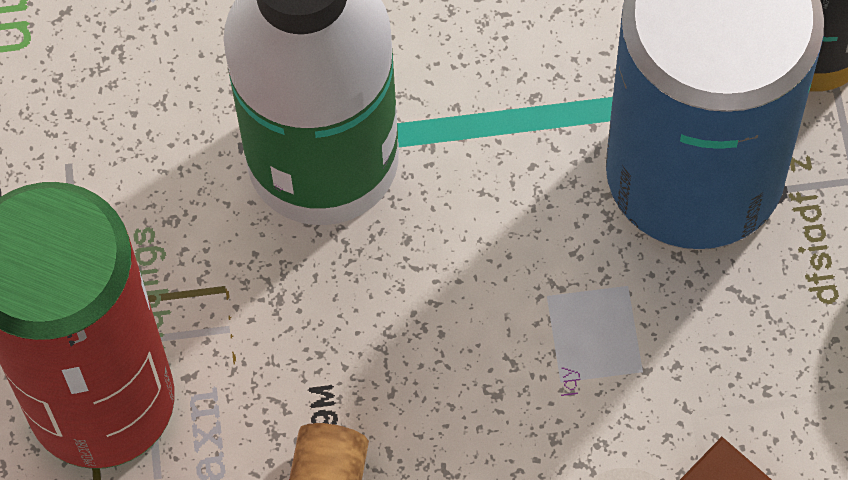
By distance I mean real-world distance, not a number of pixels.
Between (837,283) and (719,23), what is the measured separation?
13.9cm

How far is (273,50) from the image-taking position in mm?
845

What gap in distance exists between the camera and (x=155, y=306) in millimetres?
932

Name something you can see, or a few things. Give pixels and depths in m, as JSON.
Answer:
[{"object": "can", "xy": [79, 328], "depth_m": 0.788}]

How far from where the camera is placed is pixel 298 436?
2.929ft

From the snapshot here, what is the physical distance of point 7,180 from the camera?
3.127 feet

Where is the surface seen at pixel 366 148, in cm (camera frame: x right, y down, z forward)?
(-2.0, -3.2, 89.9)

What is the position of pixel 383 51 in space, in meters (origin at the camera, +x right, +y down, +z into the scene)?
(-0.014, -0.063, 0.862)

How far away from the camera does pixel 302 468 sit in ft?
2.893

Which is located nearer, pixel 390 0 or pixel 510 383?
pixel 510 383

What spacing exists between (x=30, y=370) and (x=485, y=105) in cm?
22.7

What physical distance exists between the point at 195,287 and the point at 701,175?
192 mm

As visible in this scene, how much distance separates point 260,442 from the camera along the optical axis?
2.986ft

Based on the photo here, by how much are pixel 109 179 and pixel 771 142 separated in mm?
250

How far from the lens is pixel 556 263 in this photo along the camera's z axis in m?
0.935

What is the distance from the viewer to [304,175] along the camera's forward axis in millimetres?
904

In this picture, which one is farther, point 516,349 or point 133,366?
point 516,349

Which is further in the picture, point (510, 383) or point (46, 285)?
point (510, 383)
